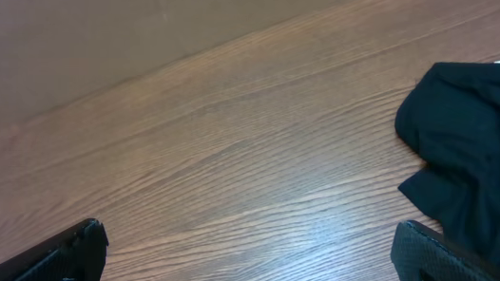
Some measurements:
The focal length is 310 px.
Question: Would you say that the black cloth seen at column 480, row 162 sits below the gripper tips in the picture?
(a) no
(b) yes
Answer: a

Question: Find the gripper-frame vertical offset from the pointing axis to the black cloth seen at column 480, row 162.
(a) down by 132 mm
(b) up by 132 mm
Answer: a

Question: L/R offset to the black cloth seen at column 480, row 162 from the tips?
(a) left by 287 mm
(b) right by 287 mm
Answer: b

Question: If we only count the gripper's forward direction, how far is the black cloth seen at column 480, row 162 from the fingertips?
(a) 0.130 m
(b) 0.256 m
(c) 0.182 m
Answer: b

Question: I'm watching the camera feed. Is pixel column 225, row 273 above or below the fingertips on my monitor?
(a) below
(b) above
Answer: a

